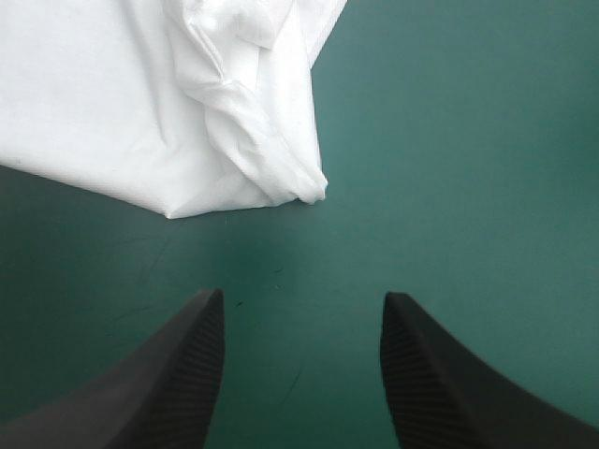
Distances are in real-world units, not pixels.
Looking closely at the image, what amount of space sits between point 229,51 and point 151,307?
0.172 metres

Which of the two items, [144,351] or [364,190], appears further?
[364,190]

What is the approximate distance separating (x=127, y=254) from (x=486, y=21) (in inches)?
11.49

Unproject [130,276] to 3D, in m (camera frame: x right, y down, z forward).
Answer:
(-0.106, 0.046, 0.292)

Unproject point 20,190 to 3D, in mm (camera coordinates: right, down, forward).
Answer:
(-170, -8, 285)

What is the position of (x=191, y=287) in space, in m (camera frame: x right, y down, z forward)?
(-0.069, 0.055, 0.297)

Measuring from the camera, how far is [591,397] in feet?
1.096

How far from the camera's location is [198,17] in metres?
0.292

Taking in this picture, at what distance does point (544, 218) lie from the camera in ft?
1.092

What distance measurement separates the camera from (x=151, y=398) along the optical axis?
0.072 m

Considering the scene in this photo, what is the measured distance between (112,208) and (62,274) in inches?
1.97

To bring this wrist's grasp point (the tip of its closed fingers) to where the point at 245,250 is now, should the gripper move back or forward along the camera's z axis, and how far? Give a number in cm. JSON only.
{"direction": "forward", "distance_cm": 18.0}

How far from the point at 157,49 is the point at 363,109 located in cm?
14.0

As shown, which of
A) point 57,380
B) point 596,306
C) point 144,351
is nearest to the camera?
point 144,351

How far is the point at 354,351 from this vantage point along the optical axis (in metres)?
0.311

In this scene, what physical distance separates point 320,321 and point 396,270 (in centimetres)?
6.2

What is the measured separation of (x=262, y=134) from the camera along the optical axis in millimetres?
271

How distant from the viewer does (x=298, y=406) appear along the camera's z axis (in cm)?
30.5

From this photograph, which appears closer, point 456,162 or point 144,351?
point 144,351

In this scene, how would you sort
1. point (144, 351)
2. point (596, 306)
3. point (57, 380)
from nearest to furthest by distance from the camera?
1. point (144, 351)
2. point (57, 380)
3. point (596, 306)

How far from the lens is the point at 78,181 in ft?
0.945

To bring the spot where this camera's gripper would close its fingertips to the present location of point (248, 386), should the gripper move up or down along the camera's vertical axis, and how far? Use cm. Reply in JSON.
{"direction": "down", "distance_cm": 8.7}

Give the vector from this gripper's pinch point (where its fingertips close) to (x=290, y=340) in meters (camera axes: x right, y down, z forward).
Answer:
(-0.007, 0.059, 0.183)

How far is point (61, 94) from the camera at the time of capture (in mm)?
288

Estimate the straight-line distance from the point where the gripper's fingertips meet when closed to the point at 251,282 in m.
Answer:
0.184

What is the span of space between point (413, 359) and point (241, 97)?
0.218 m
